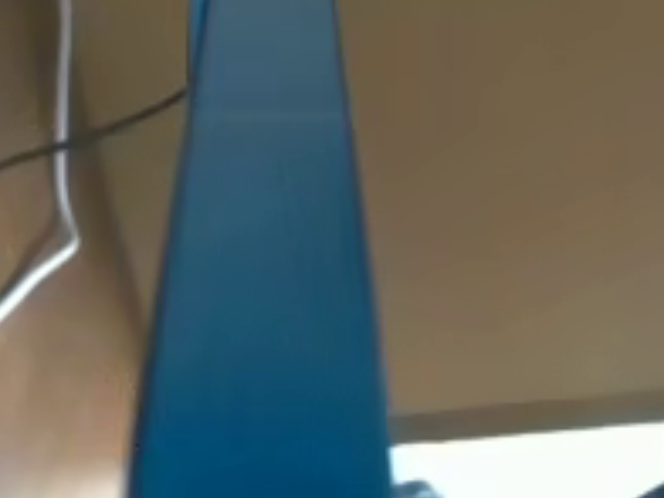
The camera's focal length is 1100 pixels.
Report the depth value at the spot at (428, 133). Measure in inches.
36.4in.
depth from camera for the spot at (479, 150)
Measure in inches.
36.6in.
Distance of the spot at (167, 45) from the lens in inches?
36.0in.
